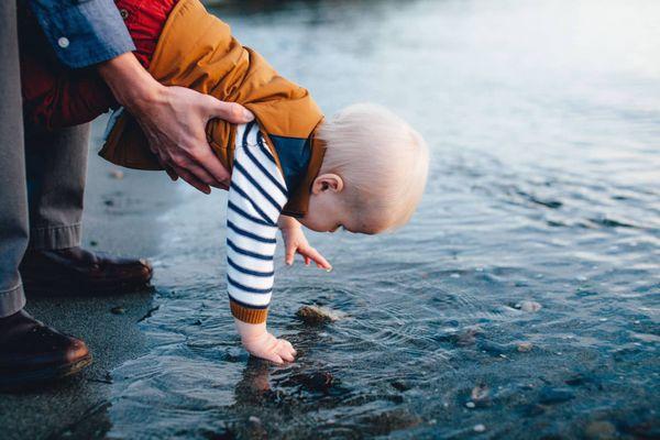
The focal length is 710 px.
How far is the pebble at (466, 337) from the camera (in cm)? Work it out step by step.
Endpoints: (454, 338), (482, 331)
Physical size ≈ 11.7 cm
Apparent size = √((482 − 454)² + (338 − 331)²) = 29 px
Depth = focal length × physical size ÷ apparent size = 710 × 11.7 ÷ 29 = 286.4 cm
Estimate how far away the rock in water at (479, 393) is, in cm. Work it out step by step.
Endpoints: (470, 393), (489, 393)
Physical size ≈ 6.3 cm
Apparent size = 489 − 470 = 19 px
Depth = focal length × physical size ÷ apparent size = 710 × 6.3 ÷ 19 = 235.4 cm
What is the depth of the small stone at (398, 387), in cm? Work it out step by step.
Endpoints: (390, 381), (407, 390)
Physical size ≈ 6.7 cm
Apparent size = √((407 − 390)² + (390 − 381)²) = 19 px
Depth = focal length × physical size ÷ apparent size = 710 × 6.7 ÷ 19 = 250.4 cm
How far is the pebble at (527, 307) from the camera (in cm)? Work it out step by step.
Endpoints: (514, 306), (542, 306)
Physical size ≈ 12.3 cm
Apparent size = 542 − 514 = 28 px
Depth = focal length × physical size ÷ apparent size = 710 × 12.3 ÷ 28 = 311.9 cm
